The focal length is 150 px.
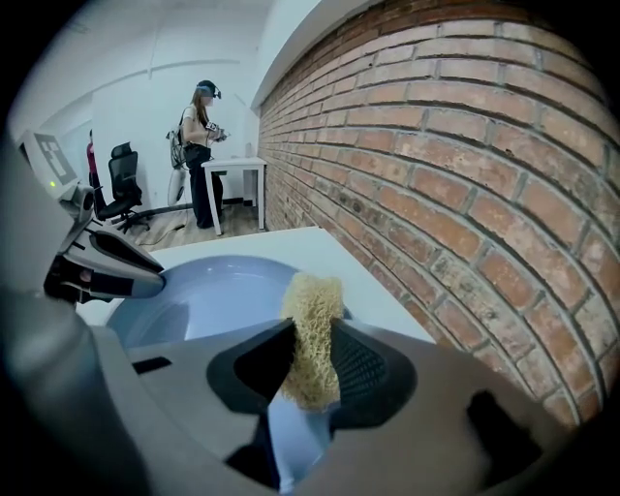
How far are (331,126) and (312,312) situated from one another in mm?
549

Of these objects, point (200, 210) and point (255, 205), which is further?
point (255, 205)

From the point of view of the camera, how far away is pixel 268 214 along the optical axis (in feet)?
4.861

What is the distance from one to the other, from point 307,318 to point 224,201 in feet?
8.606

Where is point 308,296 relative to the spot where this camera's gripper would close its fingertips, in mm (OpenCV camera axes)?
(4, -15, 3)

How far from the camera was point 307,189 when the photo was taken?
626 mm

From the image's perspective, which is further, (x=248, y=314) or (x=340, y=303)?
(x=248, y=314)

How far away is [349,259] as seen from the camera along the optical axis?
0.255 metres

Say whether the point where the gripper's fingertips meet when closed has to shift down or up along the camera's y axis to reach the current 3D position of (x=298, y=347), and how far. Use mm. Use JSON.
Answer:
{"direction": "down", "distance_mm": 23}

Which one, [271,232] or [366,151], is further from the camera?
[366,151]

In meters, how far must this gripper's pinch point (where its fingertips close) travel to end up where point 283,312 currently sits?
0.018

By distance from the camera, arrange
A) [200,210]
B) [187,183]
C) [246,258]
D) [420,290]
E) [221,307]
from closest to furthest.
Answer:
[221,307], [246,258], [420,290], [200,210], [187,183]

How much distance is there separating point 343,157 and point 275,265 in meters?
0.390

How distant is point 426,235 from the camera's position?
0.233 meters

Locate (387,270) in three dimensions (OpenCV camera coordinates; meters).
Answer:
(0.179, 0.054, 0.324)

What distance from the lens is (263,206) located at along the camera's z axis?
5.292 ft

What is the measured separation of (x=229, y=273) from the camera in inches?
6.53

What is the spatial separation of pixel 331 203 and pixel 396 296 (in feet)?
1.131

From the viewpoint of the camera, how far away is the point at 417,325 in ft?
0.522

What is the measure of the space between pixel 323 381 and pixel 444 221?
28.6cm

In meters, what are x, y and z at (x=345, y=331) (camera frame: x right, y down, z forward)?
(0.021, 0.053, 0.085)

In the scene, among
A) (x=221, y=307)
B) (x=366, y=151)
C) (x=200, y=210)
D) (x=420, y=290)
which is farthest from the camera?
(x=200, y=210)

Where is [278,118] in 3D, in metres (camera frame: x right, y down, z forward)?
(-0.250, -0.955, 0.863)

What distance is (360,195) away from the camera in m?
0.364

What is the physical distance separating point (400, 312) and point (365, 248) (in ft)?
0.730

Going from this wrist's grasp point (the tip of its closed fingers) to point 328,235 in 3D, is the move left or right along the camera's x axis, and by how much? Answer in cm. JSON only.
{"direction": "right", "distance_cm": 4.2}

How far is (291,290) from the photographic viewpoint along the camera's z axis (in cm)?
11.8
